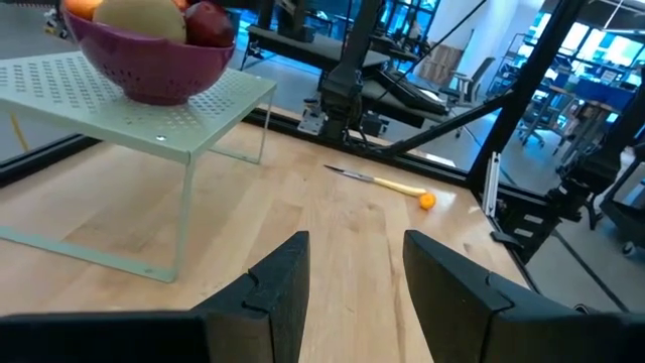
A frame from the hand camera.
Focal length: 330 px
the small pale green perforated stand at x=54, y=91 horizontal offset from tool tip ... left: 26 cm
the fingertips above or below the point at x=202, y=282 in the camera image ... above
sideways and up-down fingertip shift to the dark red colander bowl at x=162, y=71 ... left: 16 cm, up: 5 cm
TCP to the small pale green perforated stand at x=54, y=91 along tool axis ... 21 cm
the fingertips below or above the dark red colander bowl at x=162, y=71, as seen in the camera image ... below
